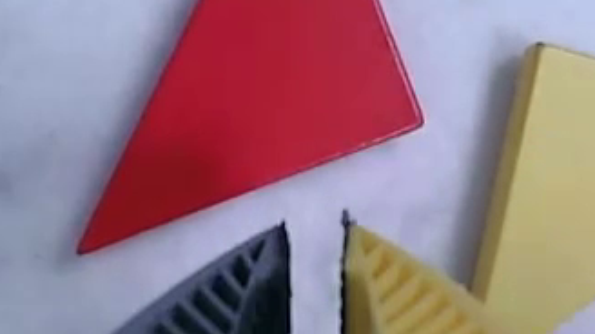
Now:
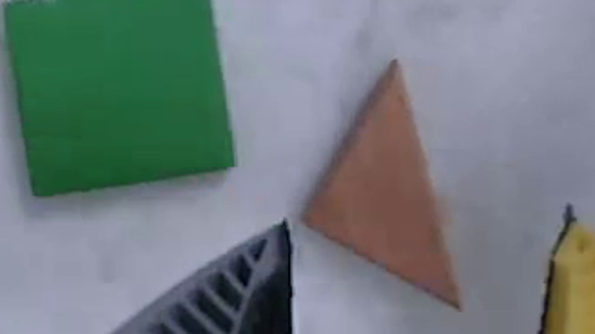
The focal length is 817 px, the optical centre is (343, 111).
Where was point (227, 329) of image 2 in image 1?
on the gripper
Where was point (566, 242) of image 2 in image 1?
moved
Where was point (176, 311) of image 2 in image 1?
on the gripper
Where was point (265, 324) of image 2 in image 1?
on the gripper
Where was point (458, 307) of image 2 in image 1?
out of view
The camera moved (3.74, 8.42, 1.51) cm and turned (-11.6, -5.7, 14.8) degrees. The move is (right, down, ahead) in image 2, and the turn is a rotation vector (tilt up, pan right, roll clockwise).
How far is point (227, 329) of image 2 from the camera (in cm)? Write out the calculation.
In image 1: it moves with the camera, so can't triangulate
Depth ≈ 10.6 cm
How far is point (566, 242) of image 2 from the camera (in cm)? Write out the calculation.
In image 1: it moved, so can't triangulate
Depth ≈ 12.3 cm
